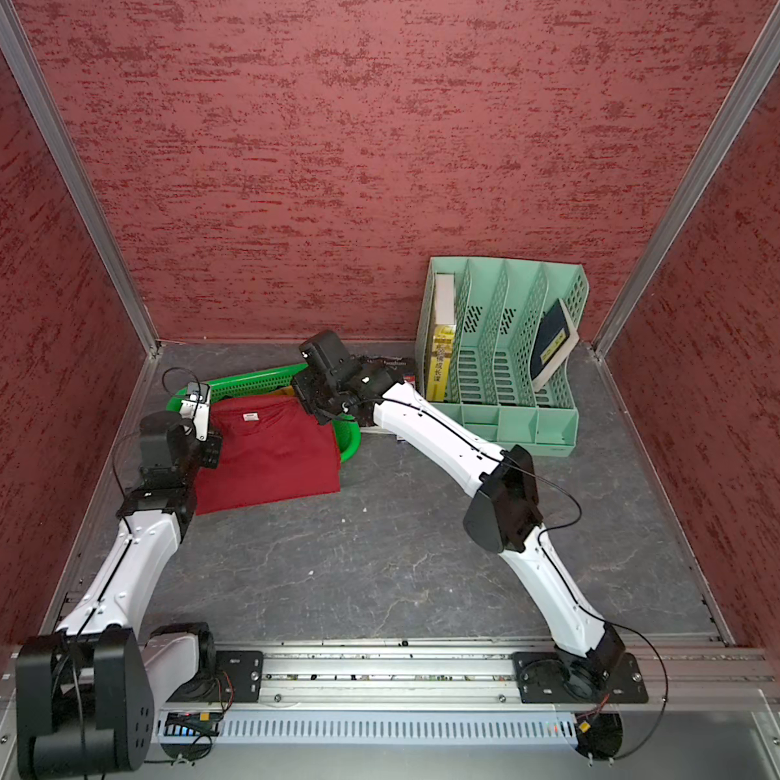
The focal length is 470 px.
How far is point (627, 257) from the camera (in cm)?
107.2
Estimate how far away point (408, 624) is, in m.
0.812
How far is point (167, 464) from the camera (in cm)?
63.6
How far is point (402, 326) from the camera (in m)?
1.229
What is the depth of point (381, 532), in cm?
91.3
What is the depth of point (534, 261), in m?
1.045
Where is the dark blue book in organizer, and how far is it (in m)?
(556, 336), 1.048 m
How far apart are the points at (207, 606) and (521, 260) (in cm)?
94.2
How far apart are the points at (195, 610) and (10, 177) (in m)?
0.783
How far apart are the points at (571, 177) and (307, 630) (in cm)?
97.6
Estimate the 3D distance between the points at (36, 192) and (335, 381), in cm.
63.3
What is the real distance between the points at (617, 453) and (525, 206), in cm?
56.9
